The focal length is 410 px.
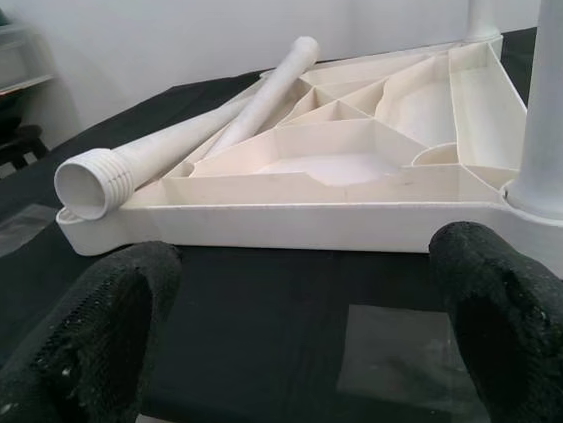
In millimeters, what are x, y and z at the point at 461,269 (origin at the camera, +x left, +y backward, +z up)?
(-37, -84, -12)

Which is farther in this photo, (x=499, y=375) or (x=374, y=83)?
(x=374, y=83)

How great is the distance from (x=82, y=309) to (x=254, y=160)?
1.035 ft

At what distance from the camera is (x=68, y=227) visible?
30.7cm

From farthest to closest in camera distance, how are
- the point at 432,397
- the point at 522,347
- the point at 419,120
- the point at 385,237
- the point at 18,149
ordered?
1. the point at 18,149
2. the point at 419,120
3. the point at 385,237
4. the point at 432,397
5. the point at 522,347

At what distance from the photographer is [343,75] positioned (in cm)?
56.7

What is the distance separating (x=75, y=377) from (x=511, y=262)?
0.075m

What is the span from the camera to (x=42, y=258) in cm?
34.2

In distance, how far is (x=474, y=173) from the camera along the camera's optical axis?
224 millimetres

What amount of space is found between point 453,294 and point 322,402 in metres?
0.114

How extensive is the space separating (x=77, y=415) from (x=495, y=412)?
0.070m

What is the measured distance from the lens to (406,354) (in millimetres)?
190

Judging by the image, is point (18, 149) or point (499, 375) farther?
point (18, 149)

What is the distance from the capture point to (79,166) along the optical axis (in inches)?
11.10

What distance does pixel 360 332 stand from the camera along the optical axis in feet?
0.676

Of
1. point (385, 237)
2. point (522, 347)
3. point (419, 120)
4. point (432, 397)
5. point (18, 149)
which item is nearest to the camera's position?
point (522, 347)

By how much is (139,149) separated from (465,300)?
0.988 ft

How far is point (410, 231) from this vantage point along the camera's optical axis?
0.229 m

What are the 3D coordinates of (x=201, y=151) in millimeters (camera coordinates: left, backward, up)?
(75, -381, 56)

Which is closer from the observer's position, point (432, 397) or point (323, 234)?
point (432, 397)

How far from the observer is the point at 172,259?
95mm

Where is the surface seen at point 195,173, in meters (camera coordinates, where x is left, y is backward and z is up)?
(0.073, -0.342, 0.032)

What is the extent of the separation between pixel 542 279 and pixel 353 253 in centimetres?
18.9
